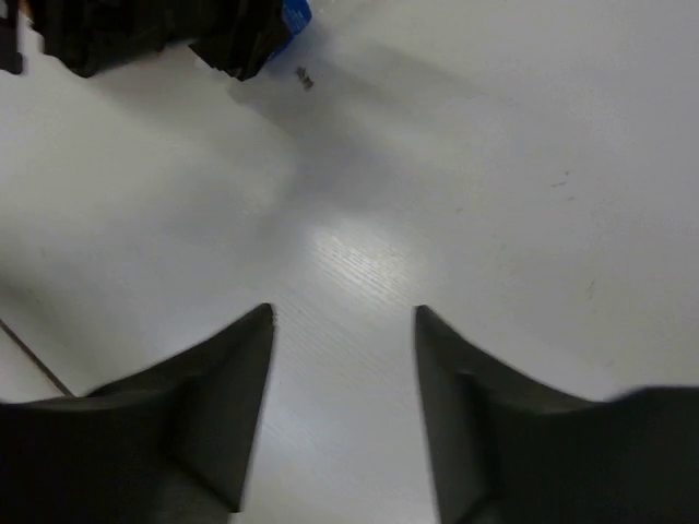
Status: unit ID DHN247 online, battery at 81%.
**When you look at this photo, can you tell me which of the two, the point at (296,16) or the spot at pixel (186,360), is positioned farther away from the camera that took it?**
the point at (296,16)

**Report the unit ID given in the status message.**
DHN247

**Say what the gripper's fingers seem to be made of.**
They look like dark plastic or rubber, though they are too blurry to be certain.

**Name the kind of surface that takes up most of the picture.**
A smooth, pale grey or white surface

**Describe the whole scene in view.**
A pale, slightly glossy surface fills most of the view, with a soft patch of reflected light near the middle and a few small dark marks. Two dark gripper fingers reach in from the bottom corners. At the top left there is a black object with a bit of blue beside it, only partly in view.

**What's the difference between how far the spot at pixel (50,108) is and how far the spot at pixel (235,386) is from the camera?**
around 395 millimetres

